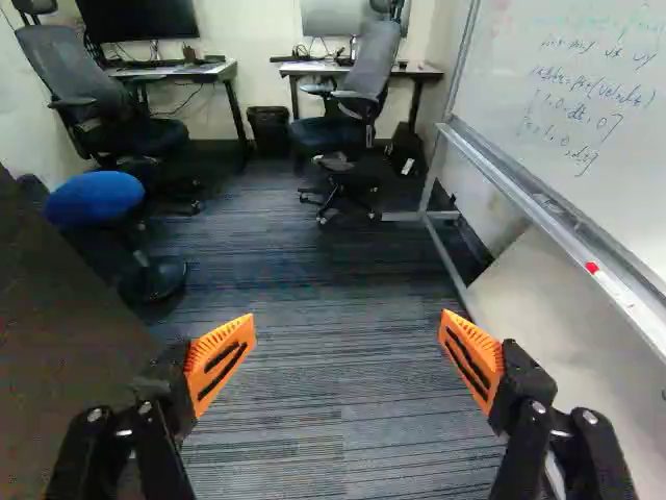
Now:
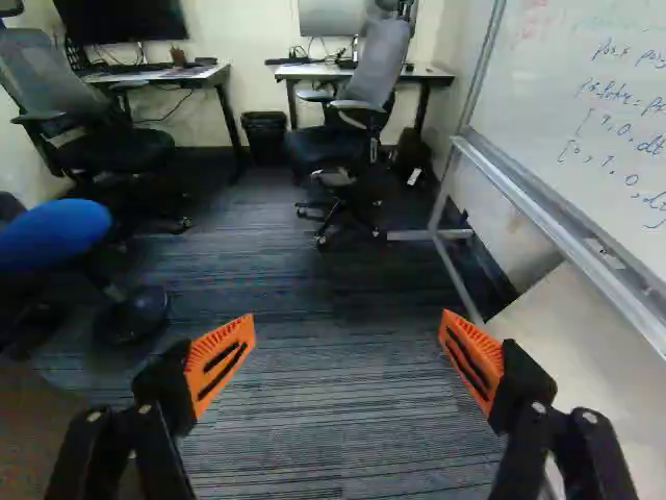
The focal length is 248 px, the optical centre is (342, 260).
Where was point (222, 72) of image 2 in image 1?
[230, 69]
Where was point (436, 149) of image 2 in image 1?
[427, 140]
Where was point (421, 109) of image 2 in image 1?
[414, 105]
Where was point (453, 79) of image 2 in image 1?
[442, 76]
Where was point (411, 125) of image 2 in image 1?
[405, 119]
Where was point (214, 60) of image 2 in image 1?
[223, 58]
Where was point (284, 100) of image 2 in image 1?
[287, 95]
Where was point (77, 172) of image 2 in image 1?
[102, 155]
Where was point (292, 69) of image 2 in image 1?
[295, 65]
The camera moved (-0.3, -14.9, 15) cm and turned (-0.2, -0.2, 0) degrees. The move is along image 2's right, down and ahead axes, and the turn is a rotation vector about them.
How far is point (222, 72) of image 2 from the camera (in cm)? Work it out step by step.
Match in image 1: (230, 69)
Lens distortion: small
Without the rotation = (230, 69) rotated by (0.2, 0.2, 0) degrees = (231, 68)
Shift in x = 231 - 222 = 9 px, too small to triangulate
Depth by eye: about 177.9 cm
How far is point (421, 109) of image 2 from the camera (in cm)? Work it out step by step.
Match in image 1: (414, 105)
Lens distortion: small
Without the rotation = (414, 105) rotated by (0.2, 0.2, 0) degrees = (415, 104)
Shift in x = 415 - 421 = -6 px, too small to triangulate
Depth by eye: about 218.4 cm
